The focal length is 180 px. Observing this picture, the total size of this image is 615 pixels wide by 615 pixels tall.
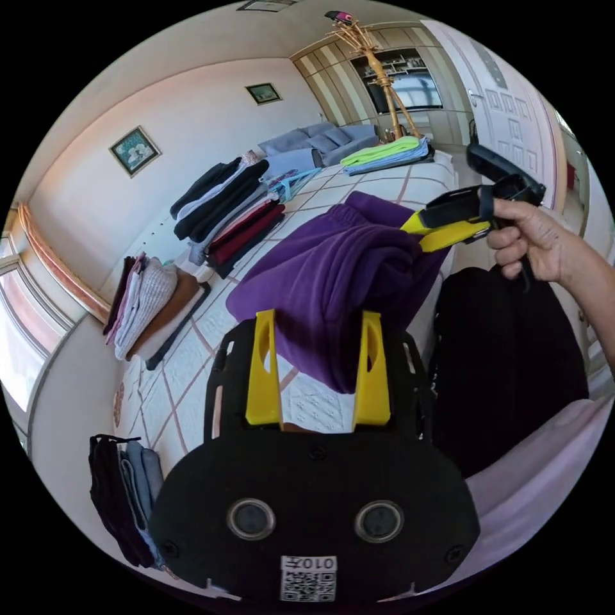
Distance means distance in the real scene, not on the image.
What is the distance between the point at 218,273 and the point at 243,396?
722mm

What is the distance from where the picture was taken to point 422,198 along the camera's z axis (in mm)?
418

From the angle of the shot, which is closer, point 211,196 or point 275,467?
point 275,467

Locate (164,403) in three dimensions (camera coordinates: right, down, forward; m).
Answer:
(-0.455, 0.282, 0.411)

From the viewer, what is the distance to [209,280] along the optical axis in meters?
0.734

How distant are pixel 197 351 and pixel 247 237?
0.467 meters

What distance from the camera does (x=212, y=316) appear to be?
534 mm

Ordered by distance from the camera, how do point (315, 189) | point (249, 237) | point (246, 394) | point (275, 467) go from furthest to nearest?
point (315, 189)
point (249, 237)
point (246, 394)
point (275, 467)

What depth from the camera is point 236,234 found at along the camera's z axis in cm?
63.1

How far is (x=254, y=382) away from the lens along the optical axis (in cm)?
7.4

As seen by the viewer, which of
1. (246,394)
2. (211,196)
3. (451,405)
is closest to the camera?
(246,394)

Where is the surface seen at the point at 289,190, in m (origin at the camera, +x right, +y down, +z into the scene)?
(-0.122, -0.789, 0.995)

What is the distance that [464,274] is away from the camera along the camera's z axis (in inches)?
11.26

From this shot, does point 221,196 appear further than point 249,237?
No

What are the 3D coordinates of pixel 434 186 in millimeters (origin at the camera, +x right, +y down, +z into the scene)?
(437, -441, 438)

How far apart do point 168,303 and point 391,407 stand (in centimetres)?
72.1

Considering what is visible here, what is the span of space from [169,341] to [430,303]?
0.837m

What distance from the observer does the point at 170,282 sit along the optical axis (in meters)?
0.510

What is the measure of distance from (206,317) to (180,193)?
7.923 feet

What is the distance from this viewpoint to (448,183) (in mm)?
463

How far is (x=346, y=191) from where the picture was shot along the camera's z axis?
647mm

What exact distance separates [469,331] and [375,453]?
319 mm

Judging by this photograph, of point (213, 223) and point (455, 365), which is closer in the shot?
point (455, 365)
